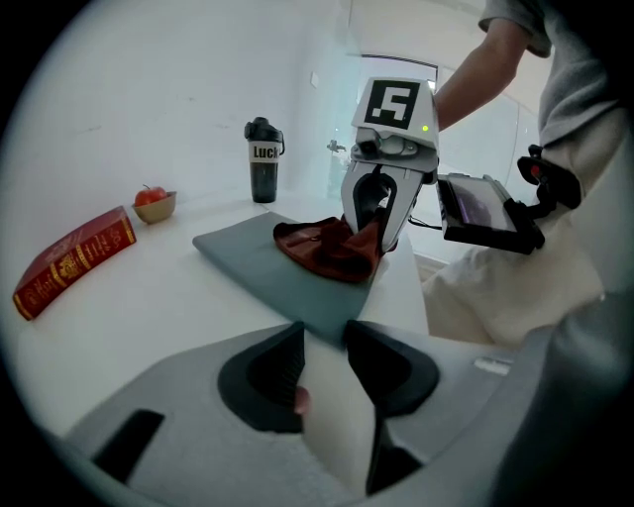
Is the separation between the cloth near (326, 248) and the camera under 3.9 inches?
No

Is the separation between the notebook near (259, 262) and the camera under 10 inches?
Yes

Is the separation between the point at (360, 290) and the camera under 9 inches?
Yes

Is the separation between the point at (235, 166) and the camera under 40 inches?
Yes

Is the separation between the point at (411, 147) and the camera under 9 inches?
Yes

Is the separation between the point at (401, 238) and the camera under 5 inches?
No

